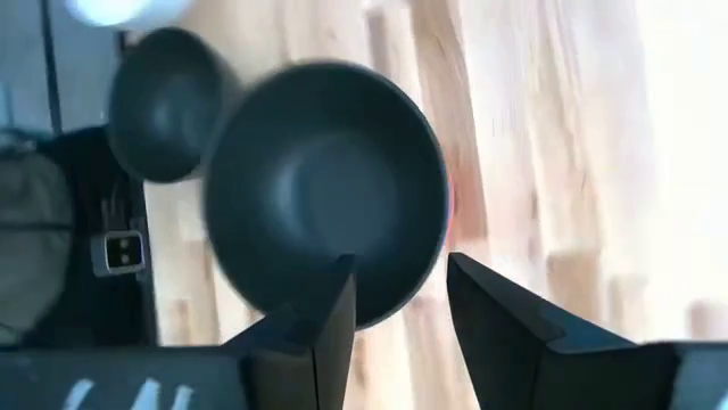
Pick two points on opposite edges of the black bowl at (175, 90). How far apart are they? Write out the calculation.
Real size ≈ 15.0 cm
Edge pixels: (132, 173), (201, 39)
Size in pixels = √((201 − 132)² + (173 − 39)²) = 151 px
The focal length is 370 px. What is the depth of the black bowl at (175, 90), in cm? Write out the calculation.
Distance from the camera = focal length × real size ÷ size in pixels = 370 × 15.0 ÷ 151 = 36.8 cm
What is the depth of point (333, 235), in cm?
27.2
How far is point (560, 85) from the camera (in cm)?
31.0
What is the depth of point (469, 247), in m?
0.335
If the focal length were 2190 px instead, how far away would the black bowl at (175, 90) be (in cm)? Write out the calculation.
Distance from the camera = focal length × real size ÷ size in pixels = 2190 × 15.0 ÷ 151 = 217.5 cm
